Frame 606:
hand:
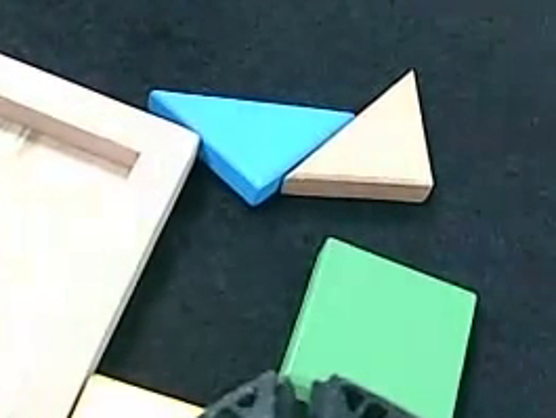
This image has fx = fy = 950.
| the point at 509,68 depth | 0.241 m. |
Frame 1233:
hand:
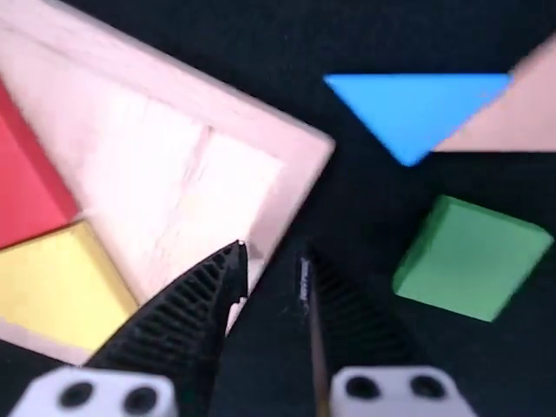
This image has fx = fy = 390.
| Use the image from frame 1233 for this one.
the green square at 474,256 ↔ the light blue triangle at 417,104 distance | 0.052 m. |
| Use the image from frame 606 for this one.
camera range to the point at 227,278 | 0.197 m. |
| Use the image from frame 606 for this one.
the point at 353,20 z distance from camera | 0.238 m. |
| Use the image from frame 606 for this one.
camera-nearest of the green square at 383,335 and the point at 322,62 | The green square at 383,335. |
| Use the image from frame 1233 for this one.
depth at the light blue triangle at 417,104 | 0.106 m. |
